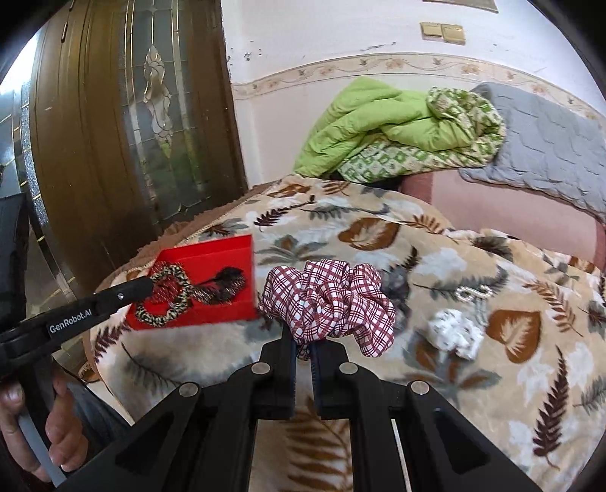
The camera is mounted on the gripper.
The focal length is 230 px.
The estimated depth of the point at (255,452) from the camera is eighteen centimetres.
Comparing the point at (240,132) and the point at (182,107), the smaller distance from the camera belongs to the point at (182,107).
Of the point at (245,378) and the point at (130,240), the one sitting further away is the point at (130,240).
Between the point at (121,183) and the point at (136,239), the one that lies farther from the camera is the point at (136,239).
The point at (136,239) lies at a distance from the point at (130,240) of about three centimetres.
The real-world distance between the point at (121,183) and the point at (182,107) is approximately forty-five centimetres.
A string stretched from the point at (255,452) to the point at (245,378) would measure twenty centimetres.
